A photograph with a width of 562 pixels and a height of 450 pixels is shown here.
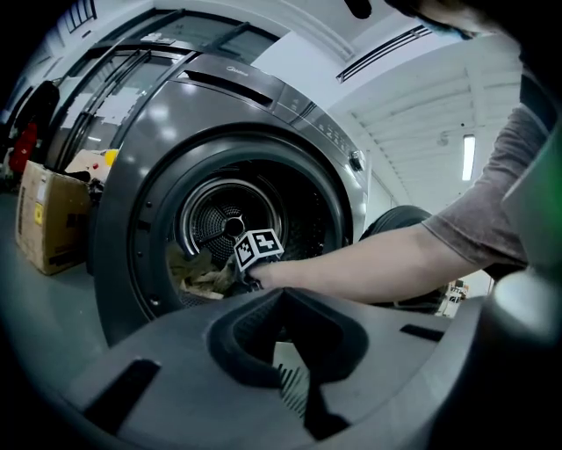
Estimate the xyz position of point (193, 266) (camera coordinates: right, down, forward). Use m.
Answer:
(-0.257, 0.126, 0.335)

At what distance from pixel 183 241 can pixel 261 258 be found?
469 millimetres

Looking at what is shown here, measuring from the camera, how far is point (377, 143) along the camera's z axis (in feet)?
6.604

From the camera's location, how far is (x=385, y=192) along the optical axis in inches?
110.88

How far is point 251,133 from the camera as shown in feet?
0.657

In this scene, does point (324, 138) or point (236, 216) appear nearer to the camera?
point (324, 138)

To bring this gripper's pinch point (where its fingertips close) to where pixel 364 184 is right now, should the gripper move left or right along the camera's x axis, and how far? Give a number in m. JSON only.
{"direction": "right", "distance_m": 0.260}

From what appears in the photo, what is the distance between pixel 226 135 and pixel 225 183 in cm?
46.9

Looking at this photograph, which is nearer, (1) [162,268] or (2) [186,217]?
(1) [162,268]

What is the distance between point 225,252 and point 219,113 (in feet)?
1.983

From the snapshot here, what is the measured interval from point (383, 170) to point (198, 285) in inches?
139.02

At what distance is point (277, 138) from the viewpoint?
224 millimetres

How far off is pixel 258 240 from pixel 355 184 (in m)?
0.302

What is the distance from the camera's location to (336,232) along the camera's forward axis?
0.331 m

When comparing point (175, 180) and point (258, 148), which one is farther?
point (258, 148)

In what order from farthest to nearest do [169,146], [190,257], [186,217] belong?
[186,217] > [190,257] > [169,146]

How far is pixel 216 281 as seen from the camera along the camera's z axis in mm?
335

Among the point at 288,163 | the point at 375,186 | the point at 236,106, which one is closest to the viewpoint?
the point at 236,106

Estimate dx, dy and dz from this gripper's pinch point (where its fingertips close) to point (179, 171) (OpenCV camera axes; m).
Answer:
(-0.155, -0.128, 0.046)

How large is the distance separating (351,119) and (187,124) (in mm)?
2484

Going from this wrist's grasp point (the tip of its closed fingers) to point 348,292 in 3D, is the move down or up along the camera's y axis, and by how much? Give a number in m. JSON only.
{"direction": "down", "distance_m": 0.046}

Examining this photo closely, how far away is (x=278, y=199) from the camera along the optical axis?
0.730m

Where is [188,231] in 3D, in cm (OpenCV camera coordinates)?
(-43.0, 3.6, 53.5)

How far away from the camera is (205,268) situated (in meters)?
0.365

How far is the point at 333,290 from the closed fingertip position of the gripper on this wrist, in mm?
109

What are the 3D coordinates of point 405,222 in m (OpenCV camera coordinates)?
(0.356, -0.003, 0.301)

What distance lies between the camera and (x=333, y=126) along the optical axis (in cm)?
28.5
